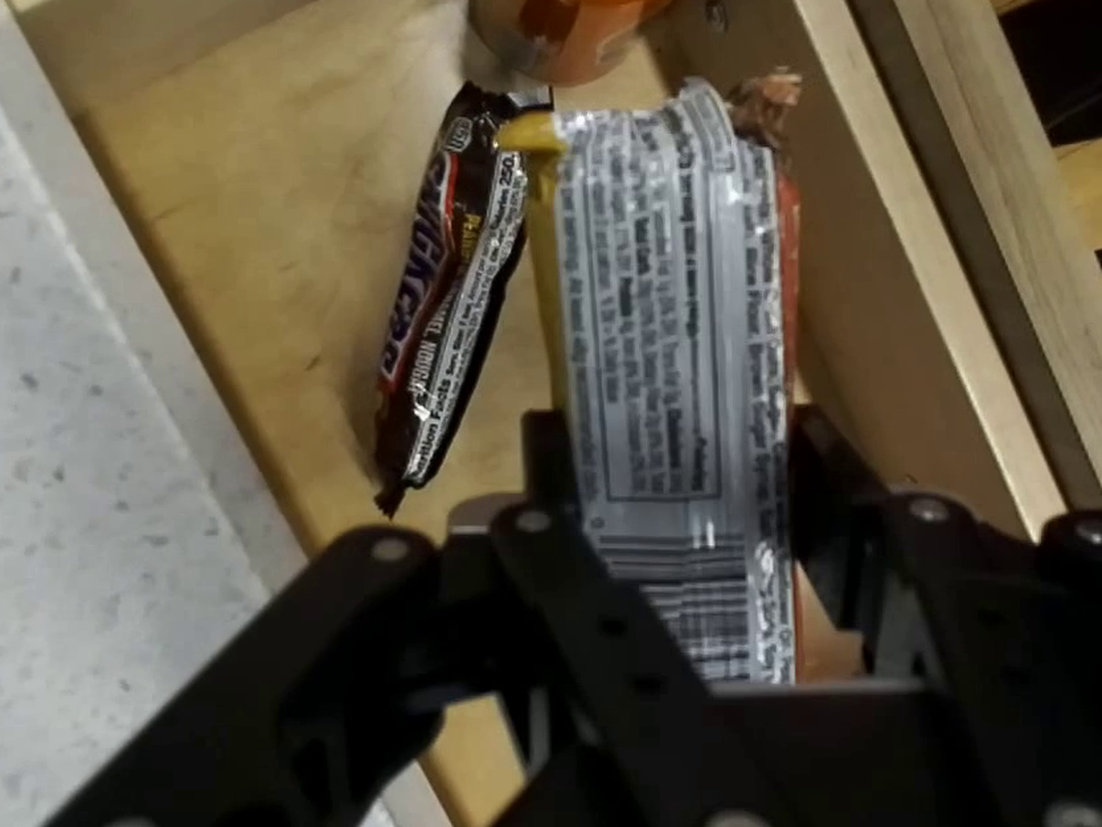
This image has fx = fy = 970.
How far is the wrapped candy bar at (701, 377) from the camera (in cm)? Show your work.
Physical size ≈ 3.8 cm
Endpoints: (552, 377), (790, 377)
Size in the image = 790 − 552 = 238 px
Distance from the camera = focal length × physical size / size in the image = 970 × 3.8 / 238 = 15.5 cm
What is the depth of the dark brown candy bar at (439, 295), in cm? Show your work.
Physical size ≈ 3.2 cm
Endpoints: (399, 286), (502, 311)
Size in the image = √((502 − 399)² + (311 − 286)²) = 106 px
Distance from the camera = focal length × physical size / size in the image = 970 × 3.2 / 106 = 29.3 cm
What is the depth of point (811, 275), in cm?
30.2
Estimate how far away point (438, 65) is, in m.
0.314
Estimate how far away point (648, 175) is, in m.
0.149
